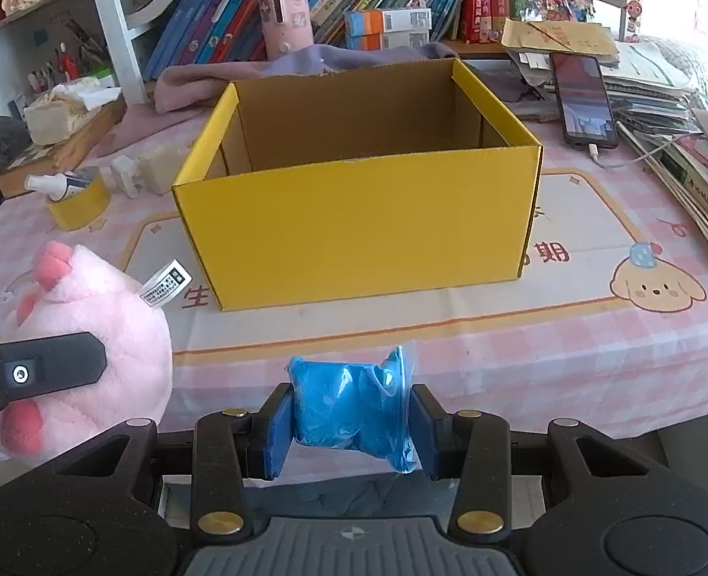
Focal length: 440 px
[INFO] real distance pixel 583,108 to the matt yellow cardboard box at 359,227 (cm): 41
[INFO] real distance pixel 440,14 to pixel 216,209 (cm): 68
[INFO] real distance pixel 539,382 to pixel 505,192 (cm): 14
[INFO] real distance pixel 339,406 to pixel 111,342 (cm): 9
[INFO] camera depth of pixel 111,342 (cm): 14
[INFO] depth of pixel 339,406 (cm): 14
